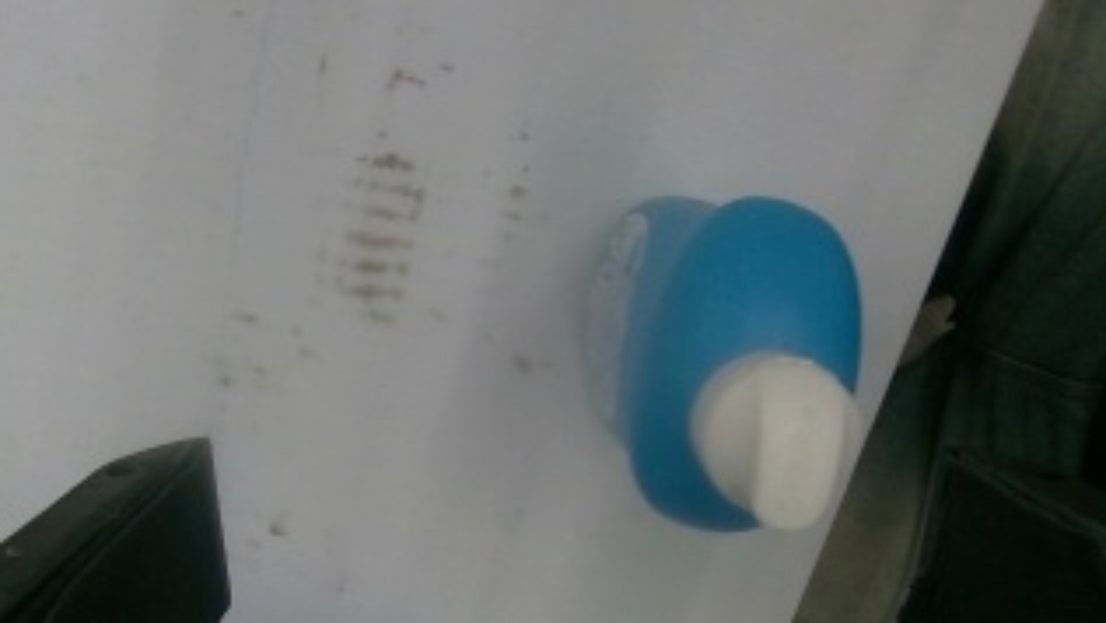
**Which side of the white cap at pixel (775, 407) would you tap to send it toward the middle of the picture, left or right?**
right

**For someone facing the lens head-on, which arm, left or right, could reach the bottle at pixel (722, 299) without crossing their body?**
left

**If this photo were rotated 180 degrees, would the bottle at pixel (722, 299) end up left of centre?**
yes

